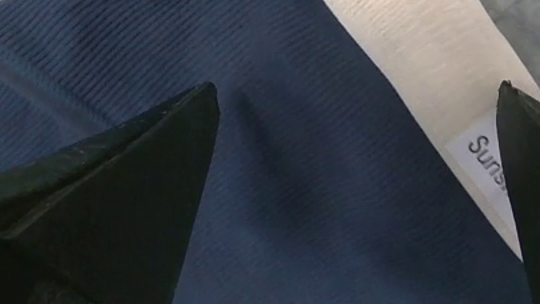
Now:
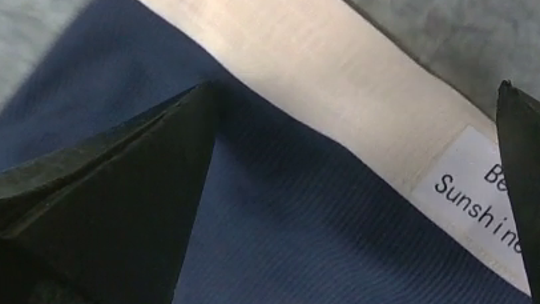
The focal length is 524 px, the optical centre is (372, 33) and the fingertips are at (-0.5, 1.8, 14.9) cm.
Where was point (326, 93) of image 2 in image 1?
[390, 21]
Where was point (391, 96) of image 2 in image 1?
[450, 41]
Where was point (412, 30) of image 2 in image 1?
out of view
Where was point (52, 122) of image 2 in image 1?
out of view
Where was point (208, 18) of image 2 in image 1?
out of view
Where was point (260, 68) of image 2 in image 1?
out of view
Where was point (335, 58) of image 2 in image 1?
out of view
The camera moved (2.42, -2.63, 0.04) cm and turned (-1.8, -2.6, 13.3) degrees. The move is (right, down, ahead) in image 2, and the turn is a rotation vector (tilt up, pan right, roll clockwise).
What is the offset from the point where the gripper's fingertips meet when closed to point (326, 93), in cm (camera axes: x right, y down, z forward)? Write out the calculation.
Same point in image 1: (390, 21)
Lens distortion: small
Corrected for the turn = (390, 21) rotated by (1.8, 2.6, -13.3) degrees = (409, -2)
Disparity in y = -2 − 93 = -95 px
Pixels from centre = -2 − 33 = -35 px
Depth = (focal length × move down − pixels from centre × move ahead) / disparity = (524 × (-2.63) − (-35) × 0.04) / (-95) = (-1378.12 − (-1.4)) / (-95) = -1376.72 / (-95) = 14.5 cm
Right of the camera = (x − centre x) × depth / focal length = (326 − 372) × 14.5 / 524 = -1.3 cm
Down from the camera = (y − centre y) × depth / focal length = (93 − 33) × 14.5 / 524 = 1.7 cm
From the fingertips = (right, down, depth) − fingertips = (-1.3, 1.7, 14.5) − (-0.5, 1.8, 14.9) = (-0.8, -0.1, -0.4) cm
Between the fingers? yes
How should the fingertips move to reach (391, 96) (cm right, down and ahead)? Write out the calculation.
Same point in image 1: (450, 41)
Lens distortion: small
Corrected for the turn = (450, 41) rotated by (1.8, 2.6, -13.3) degrees = (472, 4)
Disparity in y = 4 − 96 = -92 px
Pixels from centre = 4 − 33 = -29 px
Depth = (focal length × move down − pixels from centre × move ahead) / disparity = (524 × (-2.63) − (-29) × 0.04) / (-92) = (-1378.12 − (-1.16)) / (-92) = -1376.96 / (-92) = 15.0 cm
Right of the camera = (x − centre x) × depth / focal length = (391 − 372) × 15.0 / 524 = 0.5 cm
Down from the camera = (y − centre y) × depth / focal length = (96 − 33) × 15.0 / 524 = 1.8 cm
From the fingertips = (right, down, depth) − fingertips = (0.5, 1.8, 15.0) − (-0.5, 1.8, 14.9) = (1.0, 0.0, 0.1) cm
Between the fingers? yes
